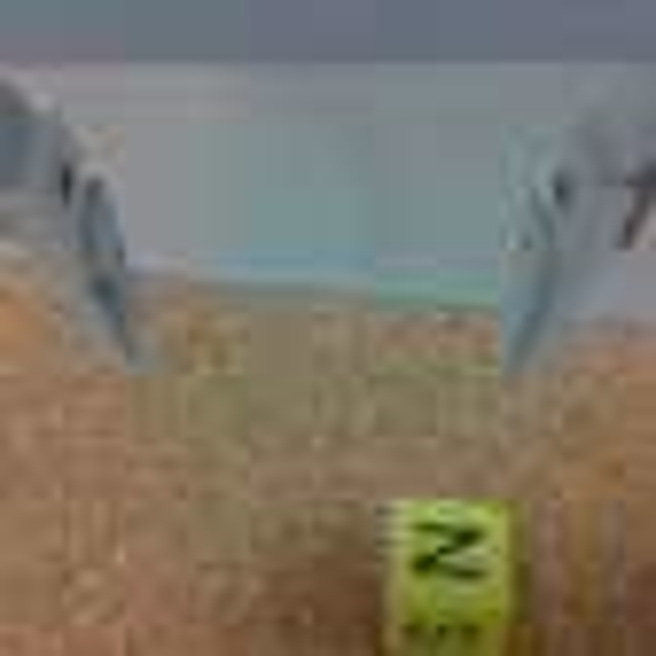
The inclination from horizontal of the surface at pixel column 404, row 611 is 86 deg.
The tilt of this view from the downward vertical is 43 deg.
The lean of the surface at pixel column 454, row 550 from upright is 88 deg.
